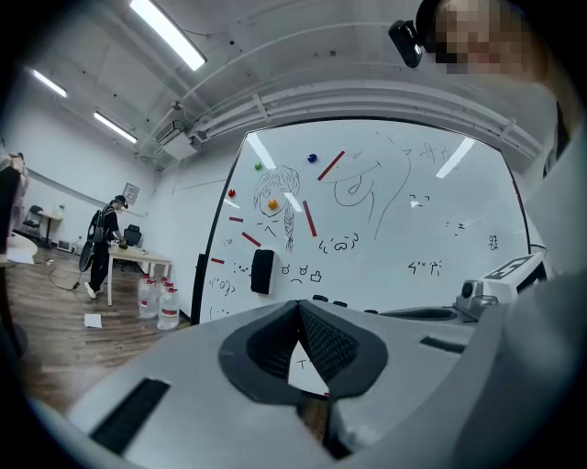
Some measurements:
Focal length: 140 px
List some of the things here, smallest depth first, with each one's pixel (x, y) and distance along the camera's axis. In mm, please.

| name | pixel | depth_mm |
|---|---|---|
| whiteboard | [363, 214] | 320 |
| black whiteboard eraser | [261, 267] | 335 |

